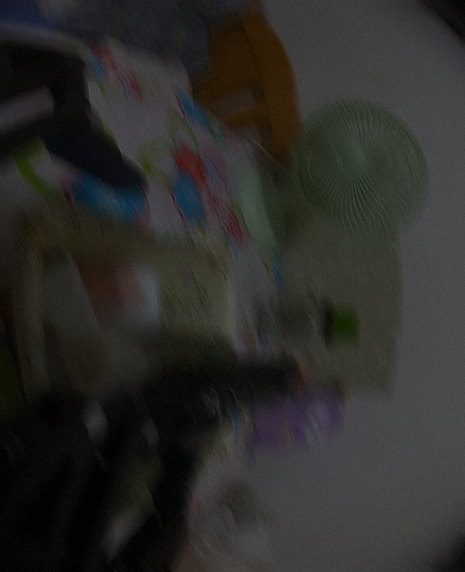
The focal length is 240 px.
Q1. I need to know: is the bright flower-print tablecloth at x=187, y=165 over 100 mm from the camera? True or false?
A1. True

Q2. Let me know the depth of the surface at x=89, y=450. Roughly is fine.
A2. Around 39 mm

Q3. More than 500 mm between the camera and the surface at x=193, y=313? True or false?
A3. False

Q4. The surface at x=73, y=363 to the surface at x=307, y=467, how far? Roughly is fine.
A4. Around 688 mm

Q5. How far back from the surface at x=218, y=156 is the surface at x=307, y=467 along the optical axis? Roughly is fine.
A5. Around 152 mm

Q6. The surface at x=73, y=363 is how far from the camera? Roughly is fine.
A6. Around 122 mm

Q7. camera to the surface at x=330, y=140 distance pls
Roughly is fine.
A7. Around 277 mm

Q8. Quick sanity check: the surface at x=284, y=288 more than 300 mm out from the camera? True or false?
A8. True

